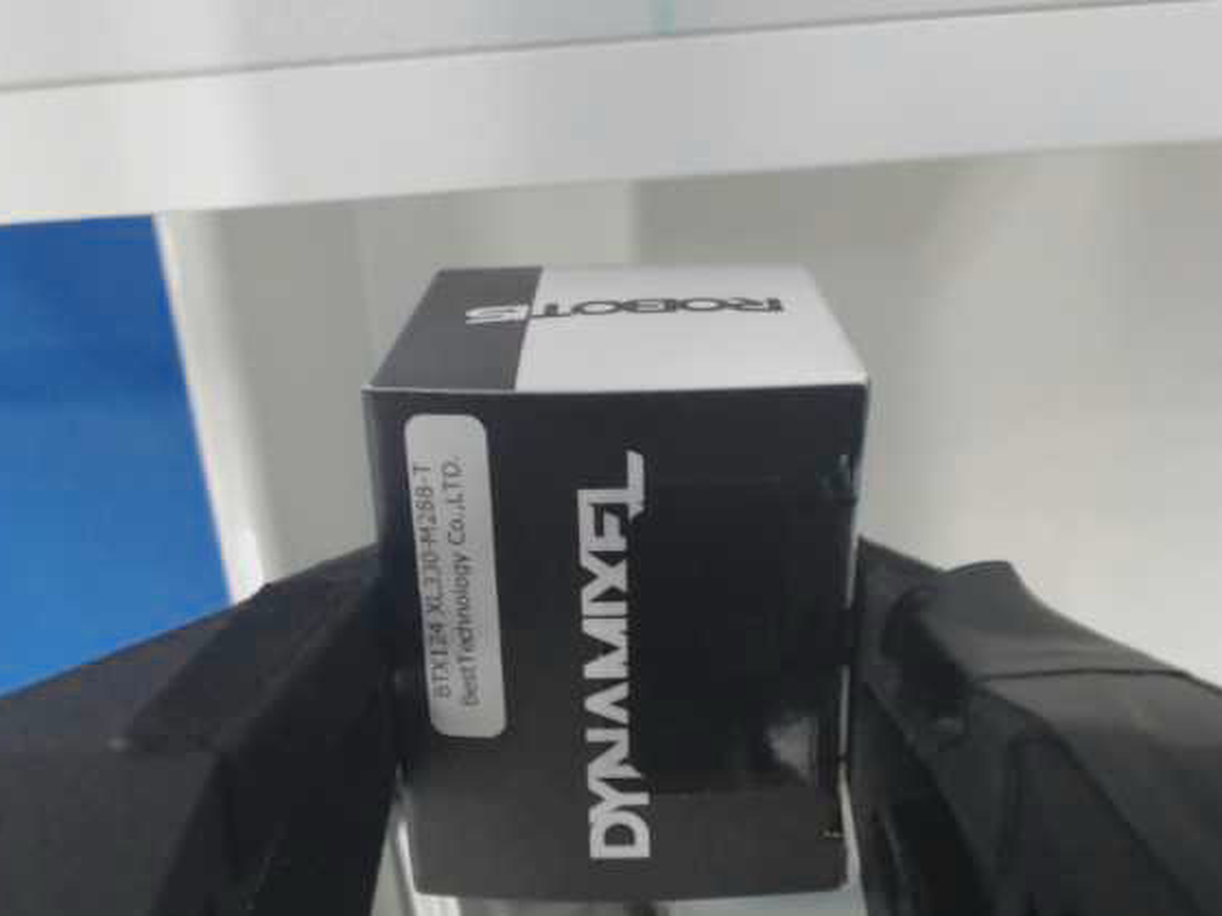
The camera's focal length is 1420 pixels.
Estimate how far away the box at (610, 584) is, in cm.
12.6
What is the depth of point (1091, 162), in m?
0.236
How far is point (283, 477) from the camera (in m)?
0.237
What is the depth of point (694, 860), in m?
0.139
